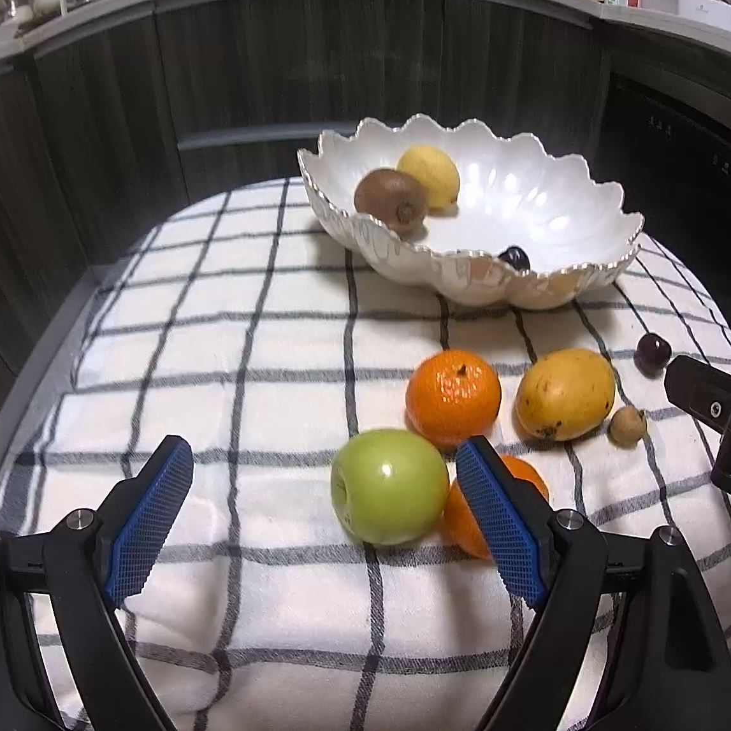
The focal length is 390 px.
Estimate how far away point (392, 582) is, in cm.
13.8
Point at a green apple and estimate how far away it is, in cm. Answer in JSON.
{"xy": [390, 479], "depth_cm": 13.2}
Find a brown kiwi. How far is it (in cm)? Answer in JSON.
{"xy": [394, 197], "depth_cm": 27.8}
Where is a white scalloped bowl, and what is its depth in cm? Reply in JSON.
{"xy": [525, 197], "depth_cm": 34.8}
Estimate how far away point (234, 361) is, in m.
0.23
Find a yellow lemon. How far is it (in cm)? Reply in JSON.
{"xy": [426, 162], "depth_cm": 30.8}
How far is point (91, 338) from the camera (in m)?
0.25
